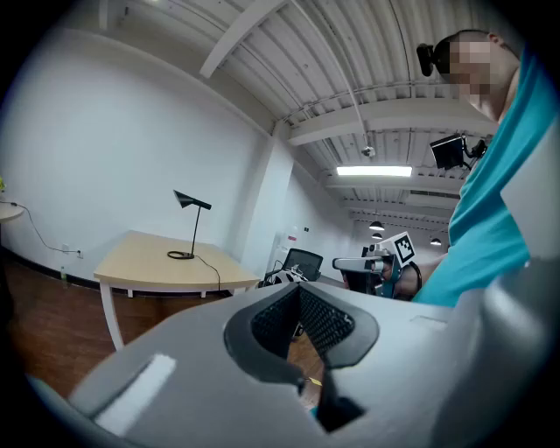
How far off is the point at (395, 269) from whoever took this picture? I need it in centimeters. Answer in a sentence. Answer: From the lens, the point at (395, 269) is about 23.5 centimeters away.
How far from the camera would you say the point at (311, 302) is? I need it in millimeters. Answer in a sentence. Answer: The depth of the point at (311, 302) is 84 millimeters.
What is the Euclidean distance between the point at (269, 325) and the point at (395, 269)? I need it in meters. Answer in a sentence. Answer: The real-world distance between the point at (269, 325) and the point at (395, 269) is approximately 0.323 meters.
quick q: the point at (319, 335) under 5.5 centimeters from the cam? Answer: No
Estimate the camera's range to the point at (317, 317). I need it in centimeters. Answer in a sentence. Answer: The point at (317, 317) appears at a camera distance of 7.6 centimeters.
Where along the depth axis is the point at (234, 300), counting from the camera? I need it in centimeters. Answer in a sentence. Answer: Measured from the camera, the point at (234, 300) is 7.6 centimeters away.
